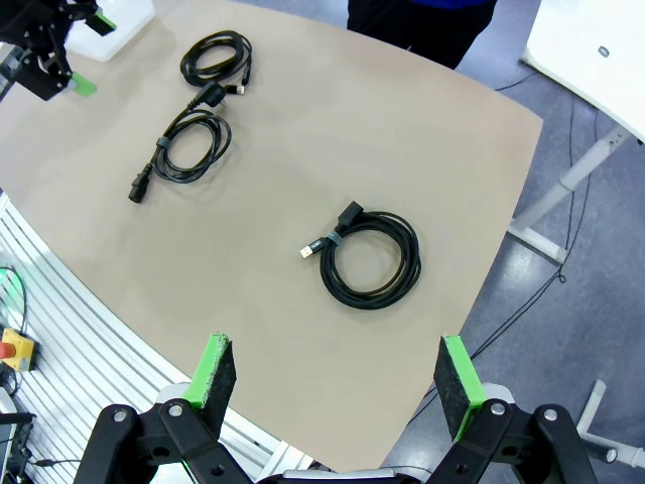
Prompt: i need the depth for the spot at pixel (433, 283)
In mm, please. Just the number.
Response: 441

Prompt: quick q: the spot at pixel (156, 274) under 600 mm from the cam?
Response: Yes

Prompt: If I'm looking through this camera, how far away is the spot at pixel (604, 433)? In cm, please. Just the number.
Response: 106.5

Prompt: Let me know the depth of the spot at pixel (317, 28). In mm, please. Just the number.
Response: 574

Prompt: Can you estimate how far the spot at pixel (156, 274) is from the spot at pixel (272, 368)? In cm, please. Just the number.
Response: 21.0

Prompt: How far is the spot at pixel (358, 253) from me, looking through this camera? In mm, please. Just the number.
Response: 460

